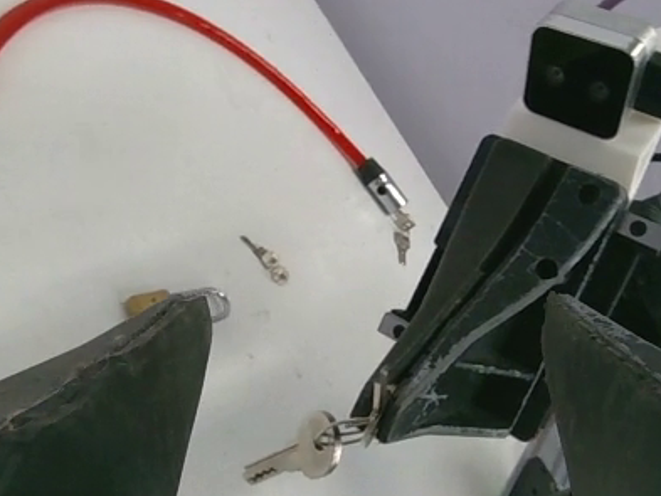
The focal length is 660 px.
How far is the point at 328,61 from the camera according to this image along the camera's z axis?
78.4cm

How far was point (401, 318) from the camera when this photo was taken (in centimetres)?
27.8

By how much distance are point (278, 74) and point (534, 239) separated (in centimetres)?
47.8

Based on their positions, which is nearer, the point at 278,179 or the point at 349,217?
the point at 278,179

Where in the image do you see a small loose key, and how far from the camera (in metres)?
[266,259], 0.508 metres

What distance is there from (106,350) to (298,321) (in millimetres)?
394

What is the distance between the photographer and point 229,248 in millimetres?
487

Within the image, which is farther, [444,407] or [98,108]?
[98,108]

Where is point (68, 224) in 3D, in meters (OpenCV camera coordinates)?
(-0.153, -0.014, 0.396)

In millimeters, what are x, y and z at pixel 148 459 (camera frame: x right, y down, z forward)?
(-31, 37, 117)

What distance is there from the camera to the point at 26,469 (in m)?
0.079

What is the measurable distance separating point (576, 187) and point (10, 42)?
378 millimetres

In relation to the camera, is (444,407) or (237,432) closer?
(444,407)

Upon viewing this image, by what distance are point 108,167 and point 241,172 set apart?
126mm

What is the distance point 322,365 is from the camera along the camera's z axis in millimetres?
493

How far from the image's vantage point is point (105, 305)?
1.266 ft

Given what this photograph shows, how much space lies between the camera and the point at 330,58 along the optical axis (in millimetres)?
791

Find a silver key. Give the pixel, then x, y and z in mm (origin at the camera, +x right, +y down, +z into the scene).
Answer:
(291, 453), at (-11, 60, 197)

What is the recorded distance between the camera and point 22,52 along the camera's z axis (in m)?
0.439
